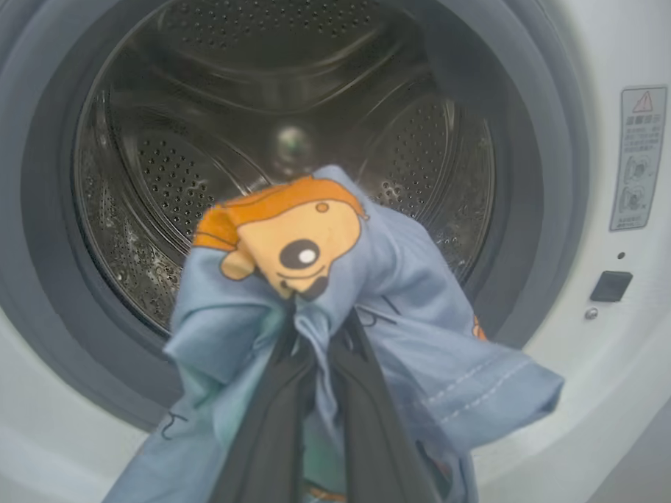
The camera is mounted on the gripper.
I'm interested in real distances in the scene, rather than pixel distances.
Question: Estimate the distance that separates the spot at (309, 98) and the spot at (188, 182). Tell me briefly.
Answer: Estimated: 0.187 m.

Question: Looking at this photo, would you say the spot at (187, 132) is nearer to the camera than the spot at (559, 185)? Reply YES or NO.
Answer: NO.

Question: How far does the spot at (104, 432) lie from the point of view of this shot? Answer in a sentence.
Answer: I'd estimate 0.234 m.

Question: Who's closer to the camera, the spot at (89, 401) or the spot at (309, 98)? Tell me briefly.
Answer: The spot at (89, 401), I think.

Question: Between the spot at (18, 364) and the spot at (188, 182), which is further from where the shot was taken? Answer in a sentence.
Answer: The spot at (188, 182) is farther.

